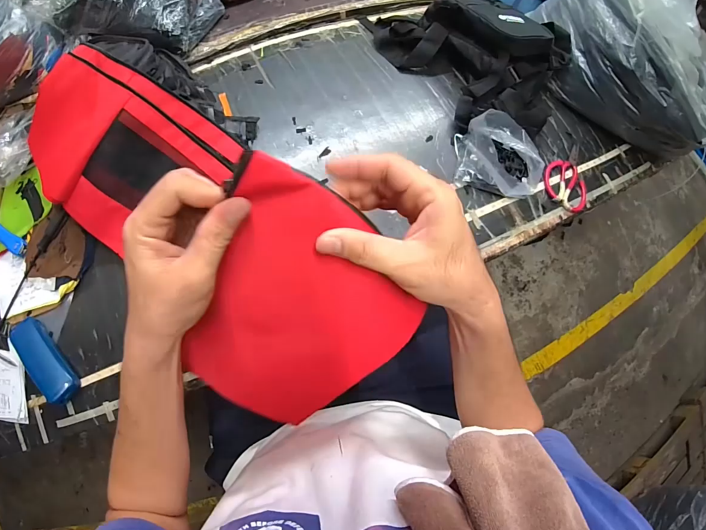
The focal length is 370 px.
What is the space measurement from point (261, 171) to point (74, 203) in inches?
16.19

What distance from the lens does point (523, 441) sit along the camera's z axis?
241mm

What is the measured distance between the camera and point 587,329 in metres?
1.31

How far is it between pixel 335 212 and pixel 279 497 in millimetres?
262

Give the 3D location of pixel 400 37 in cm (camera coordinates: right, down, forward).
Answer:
(10.5, -46.1, 64.2)

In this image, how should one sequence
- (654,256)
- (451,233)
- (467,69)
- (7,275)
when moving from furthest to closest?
(654,256)
(467,69)
(7,275)
(451,233)

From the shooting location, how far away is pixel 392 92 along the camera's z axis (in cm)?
64.5

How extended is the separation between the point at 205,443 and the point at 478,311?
1.596 ft

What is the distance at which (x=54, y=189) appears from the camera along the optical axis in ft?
1.36

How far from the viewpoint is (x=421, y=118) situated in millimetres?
628

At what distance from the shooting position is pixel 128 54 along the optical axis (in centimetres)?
44.2

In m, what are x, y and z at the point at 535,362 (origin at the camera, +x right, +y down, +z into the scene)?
(0.699, 0.353, 1.242)

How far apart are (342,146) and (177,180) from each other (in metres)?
0.41

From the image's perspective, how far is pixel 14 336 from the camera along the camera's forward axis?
38.9cm

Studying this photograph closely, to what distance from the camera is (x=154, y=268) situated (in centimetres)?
22.8

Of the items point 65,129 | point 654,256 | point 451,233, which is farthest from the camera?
point 654,256

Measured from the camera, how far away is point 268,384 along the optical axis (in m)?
0.37

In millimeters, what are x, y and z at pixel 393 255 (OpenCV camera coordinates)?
(29, -7, 258)

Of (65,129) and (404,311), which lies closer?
(404,311)

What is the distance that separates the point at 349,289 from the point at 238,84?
0.54 metres

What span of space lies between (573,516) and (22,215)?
880 millimetres
